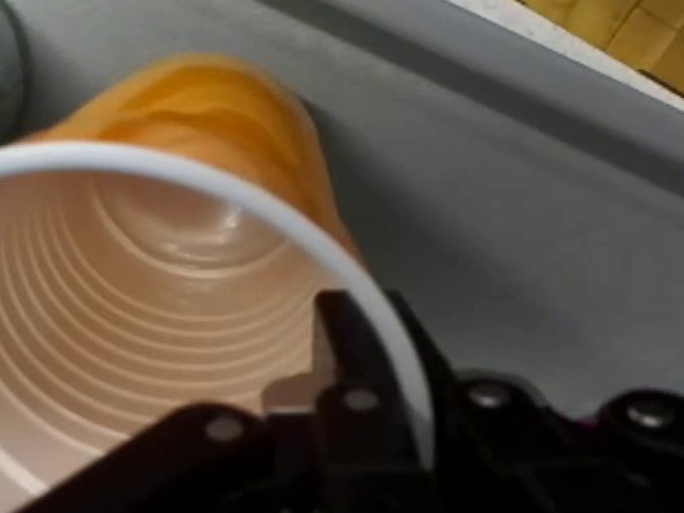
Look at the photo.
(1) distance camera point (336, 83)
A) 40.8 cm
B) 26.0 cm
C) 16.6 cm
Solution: B) 26.0 cm
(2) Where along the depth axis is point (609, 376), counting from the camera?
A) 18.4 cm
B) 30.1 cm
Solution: B) 30.1 cm
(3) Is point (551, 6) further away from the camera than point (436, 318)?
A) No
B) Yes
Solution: B) Yes
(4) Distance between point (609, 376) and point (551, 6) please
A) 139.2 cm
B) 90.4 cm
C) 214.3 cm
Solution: B) 90.4 cm
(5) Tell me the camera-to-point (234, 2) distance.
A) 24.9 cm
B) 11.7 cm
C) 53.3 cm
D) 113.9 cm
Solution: A) 24.9 cm
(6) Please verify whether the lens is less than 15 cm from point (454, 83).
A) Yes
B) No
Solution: B) No
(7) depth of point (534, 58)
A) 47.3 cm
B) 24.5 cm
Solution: B) 24.5 cm
